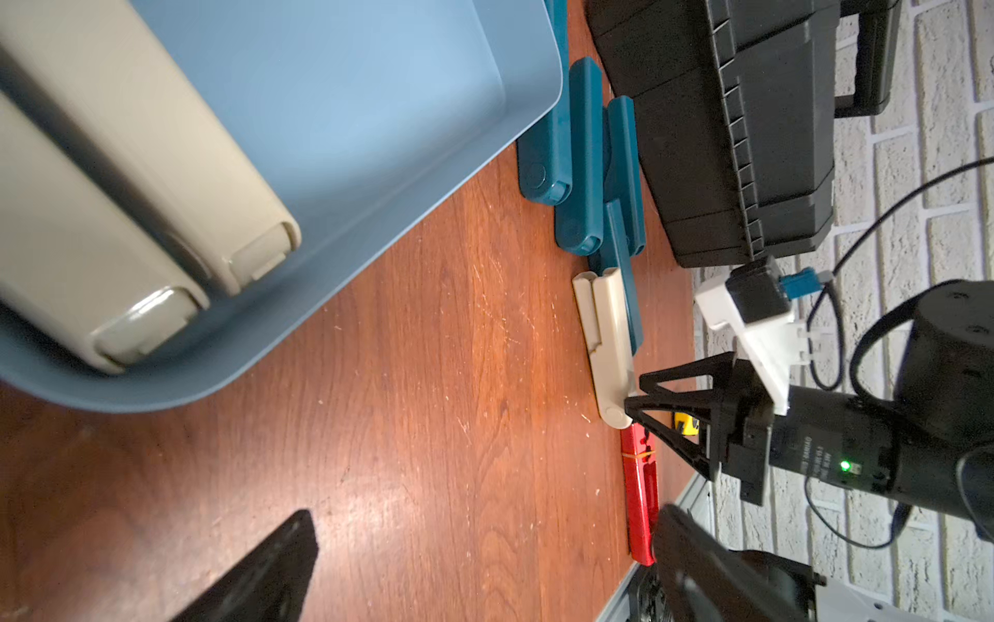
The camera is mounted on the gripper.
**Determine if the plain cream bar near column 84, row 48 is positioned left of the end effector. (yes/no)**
yes

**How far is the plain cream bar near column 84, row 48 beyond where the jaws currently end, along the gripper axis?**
3.2 cm

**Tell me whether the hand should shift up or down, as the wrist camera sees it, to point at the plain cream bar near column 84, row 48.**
up

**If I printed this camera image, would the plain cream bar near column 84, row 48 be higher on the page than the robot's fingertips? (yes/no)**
yes

